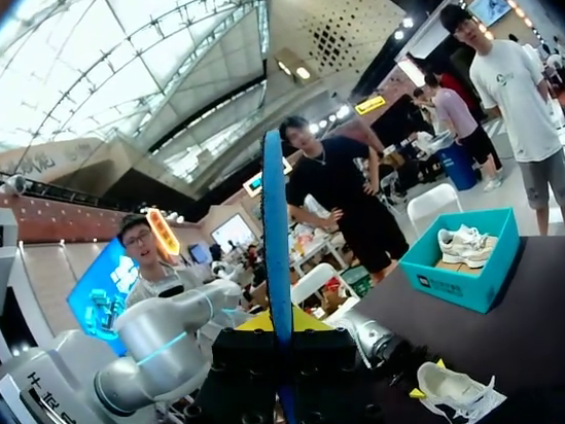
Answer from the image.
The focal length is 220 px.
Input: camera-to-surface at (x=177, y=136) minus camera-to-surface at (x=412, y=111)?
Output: Roughly 0.84 meters.
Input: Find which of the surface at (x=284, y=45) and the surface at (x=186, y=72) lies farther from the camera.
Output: The surface at (x=284, y=45).
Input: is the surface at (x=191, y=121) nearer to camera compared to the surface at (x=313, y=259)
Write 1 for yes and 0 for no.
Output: 0
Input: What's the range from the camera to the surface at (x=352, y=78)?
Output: Roughly 4.96 meters.
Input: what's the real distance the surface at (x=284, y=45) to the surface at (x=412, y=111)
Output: Roughly 3.96 meters.
